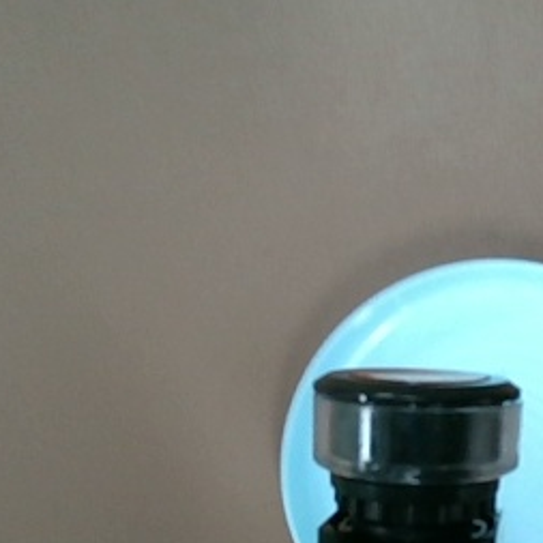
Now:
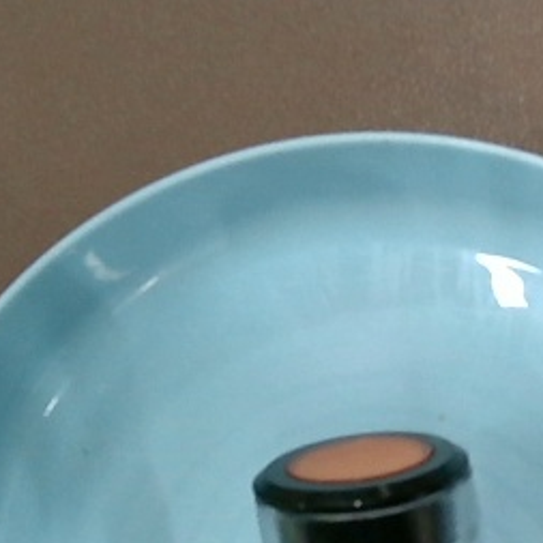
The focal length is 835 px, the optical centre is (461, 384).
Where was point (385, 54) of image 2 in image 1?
[452, 217]
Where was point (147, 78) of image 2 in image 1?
[348, 243]
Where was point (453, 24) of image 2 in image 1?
[481, 200]
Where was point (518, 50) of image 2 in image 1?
[510, 207]
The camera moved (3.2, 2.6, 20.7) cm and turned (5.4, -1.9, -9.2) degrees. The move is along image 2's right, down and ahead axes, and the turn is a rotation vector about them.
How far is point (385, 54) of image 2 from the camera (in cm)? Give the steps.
Same point in image 1: (452, 217)
Lens distortion: small
With the camera's turn undone = (452, 217) rotated by (-5.4, 1.9, 9.2) degrees = (500, 300)
Shift in y = 300 - 54 = 246 px
Pixels from centre = 300 - 384 = -84 px
Depth = (focal length * move down - pixels from centre * move ahead) / shift = (835 * 2.6 - (-84) * 20.7) / 246 = (2171 - (-1738.8)) / 246 = 3909.8 / 246 = 15.9 cm
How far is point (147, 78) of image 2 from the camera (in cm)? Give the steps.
Same point in image 1: (348, 243)
Lens distortion: small
With the camera's turn undone = (348, 243) rotated by (-5.4, 1.9, 9.2) degrees = (395, 309)
Shift in x = 395 - 147 = 248 px
Pixels from centre = 395 - 461 = -66 px
Depth = (focal length * move right - pixels from centre * move ahead) / shift = (835 * 3.2 - (-66) * 20.7) / 248 = (2672 - (-1366.2)) / 248 = 4038.2 / 248 = 16.3 cm
